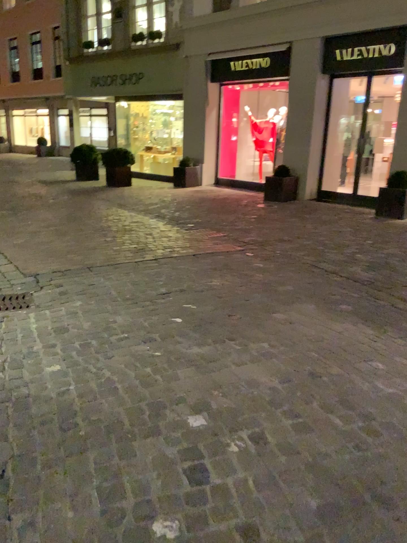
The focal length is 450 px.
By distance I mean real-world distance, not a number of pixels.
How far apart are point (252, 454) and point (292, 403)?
17.5 inches

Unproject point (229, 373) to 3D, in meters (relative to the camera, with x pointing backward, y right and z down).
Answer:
(-2.49, 0.15, 0.60)

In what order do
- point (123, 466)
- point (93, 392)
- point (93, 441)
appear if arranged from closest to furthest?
1. point (123, 466)
2. point (93, 441)
3. point (93, 392)

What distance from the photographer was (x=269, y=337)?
2.96 m

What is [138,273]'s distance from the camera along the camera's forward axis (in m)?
4.20

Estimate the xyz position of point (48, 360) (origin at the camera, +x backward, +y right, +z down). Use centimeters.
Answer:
(-260, -89, 55)

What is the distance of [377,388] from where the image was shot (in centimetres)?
240

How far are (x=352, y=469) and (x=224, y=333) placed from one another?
1.35 m

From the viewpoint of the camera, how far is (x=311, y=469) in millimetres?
1778

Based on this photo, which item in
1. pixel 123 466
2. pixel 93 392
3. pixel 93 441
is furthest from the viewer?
pixel 93 392

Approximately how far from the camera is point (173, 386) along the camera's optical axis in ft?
7.73

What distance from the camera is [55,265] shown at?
14.5ft

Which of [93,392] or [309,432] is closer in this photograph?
[309,432]

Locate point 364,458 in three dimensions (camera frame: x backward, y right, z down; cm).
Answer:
(-185, 67, 79)

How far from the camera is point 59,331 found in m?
2.99

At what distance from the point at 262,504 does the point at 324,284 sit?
277 centimetres

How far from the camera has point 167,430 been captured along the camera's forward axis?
79.1 inches

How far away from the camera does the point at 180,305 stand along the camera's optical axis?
3463mm

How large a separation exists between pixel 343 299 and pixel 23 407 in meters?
2.64

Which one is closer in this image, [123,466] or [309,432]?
[123,466]

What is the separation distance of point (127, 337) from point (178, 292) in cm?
91

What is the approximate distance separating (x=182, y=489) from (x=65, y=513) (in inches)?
16.4
